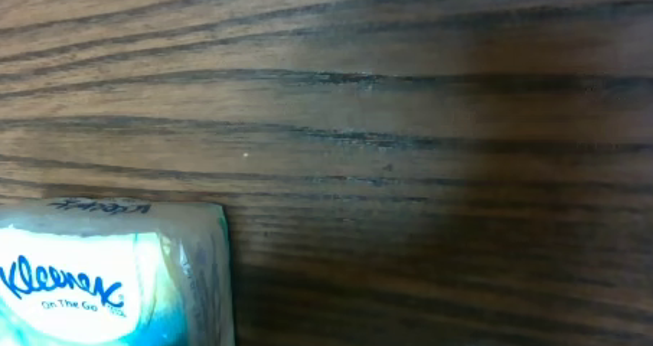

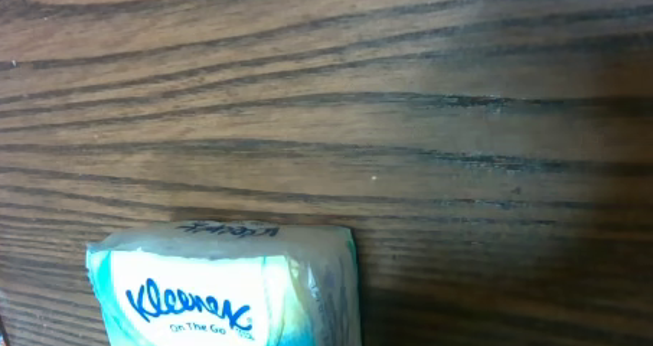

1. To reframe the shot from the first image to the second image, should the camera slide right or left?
left
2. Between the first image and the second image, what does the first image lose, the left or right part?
left
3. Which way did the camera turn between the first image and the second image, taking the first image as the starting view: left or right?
left
